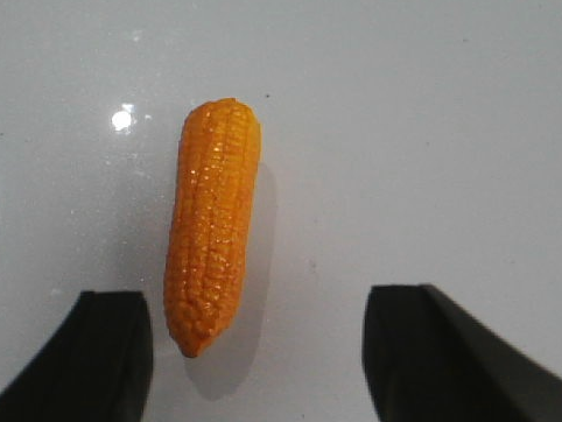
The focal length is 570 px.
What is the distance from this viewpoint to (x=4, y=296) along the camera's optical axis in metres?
0.302

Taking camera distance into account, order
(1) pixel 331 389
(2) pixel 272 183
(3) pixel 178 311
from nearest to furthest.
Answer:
1. (3) pixel 178 311
2. (1) pixel 331 389
3. (2) pixel 272 183

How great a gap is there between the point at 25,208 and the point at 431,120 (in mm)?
247

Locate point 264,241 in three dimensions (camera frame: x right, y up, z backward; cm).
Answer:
(-1.0, -1.7, -32.2)

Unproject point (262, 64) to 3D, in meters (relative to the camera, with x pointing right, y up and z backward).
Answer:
(-0.012, 0.095, -0.366)

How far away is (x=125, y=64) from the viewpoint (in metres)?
0.360

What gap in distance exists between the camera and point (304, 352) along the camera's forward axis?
302 millimetres

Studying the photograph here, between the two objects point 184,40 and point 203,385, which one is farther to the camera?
point 184,40

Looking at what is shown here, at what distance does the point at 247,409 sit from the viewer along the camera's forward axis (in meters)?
0.290

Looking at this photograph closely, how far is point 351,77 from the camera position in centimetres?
36.6

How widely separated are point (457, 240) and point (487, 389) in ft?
0.836

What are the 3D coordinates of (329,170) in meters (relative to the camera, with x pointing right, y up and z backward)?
(0.029, 0.024, -0.341)

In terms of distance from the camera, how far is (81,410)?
3.16 inches

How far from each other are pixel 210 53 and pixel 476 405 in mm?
318

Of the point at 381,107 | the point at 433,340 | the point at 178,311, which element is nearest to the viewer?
the point at 433,340

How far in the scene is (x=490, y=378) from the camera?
8.5cm

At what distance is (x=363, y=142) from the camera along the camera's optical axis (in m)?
0.349

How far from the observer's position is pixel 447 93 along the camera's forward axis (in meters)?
0.365

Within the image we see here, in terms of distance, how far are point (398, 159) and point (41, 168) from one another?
211 millimetres

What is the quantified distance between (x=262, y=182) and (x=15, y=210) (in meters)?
0.142

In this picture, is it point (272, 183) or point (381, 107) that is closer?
point (272, 183)

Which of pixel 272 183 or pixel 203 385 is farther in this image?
pixel 272 183

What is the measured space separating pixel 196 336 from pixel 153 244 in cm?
6.7
